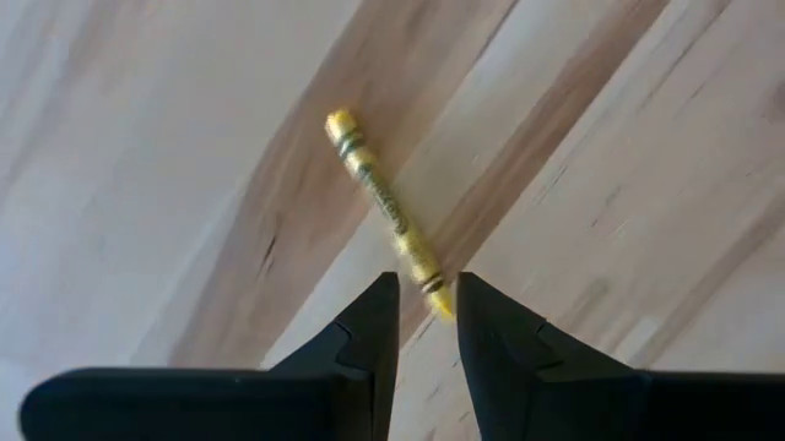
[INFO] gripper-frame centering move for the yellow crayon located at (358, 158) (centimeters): left 2.3, then up 2.8
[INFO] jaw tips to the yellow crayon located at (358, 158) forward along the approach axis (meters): 0.046
